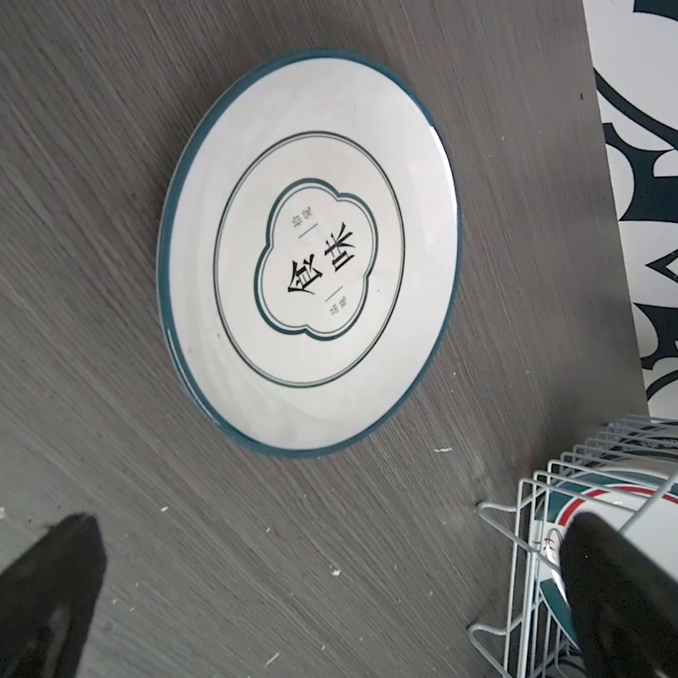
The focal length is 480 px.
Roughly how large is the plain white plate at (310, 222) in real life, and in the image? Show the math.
Physical span: about 18.9 cm
Opposite edges: (308, 52), (308, 455)
Span in pixels = 455 - 52 = 403 px
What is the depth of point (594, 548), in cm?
8.5
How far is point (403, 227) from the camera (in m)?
0.283
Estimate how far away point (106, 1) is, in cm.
19.2
